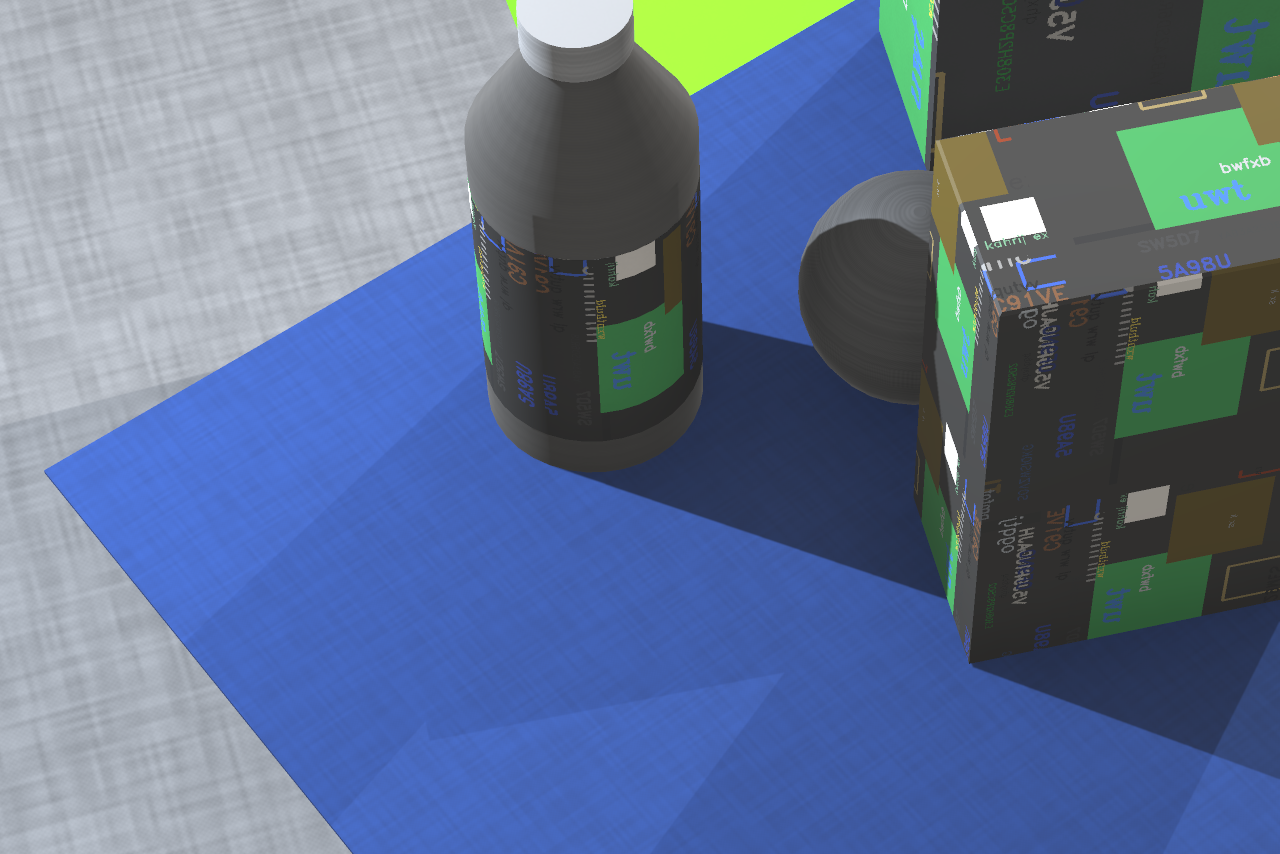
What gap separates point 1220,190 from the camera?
91.7cm

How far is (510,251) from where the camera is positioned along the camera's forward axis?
993 mm

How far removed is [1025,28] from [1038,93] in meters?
0.030

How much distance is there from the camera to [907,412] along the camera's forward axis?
107.3 centimetres

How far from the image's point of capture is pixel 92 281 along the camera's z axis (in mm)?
1950

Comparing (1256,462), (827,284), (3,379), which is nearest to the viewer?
(1256,462)

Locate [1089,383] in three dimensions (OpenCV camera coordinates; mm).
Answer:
(112, -11, 927)

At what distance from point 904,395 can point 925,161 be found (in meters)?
0.107

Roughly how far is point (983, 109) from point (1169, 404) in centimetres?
18.7

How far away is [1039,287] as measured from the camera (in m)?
0.901

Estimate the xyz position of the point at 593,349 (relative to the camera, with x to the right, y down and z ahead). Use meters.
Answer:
(-0.013, -0.021, 1.016)

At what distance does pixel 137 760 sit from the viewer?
1.776 meters

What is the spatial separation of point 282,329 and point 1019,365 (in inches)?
41.43

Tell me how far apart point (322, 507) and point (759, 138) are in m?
0.185

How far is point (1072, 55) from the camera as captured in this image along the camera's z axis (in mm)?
1092

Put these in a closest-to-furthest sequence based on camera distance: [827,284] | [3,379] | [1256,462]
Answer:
[1256,462] < [827,284] < [3,379]

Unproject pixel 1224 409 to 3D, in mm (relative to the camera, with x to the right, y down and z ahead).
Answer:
(149, -4, 950)

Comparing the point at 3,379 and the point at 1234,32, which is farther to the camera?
the point at 3,379

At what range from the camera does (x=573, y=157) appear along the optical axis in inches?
38.00

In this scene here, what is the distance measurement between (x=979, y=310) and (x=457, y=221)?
3.509 ft

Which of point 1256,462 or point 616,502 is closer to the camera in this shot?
point 1256,462

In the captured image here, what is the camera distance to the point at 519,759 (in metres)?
1.007
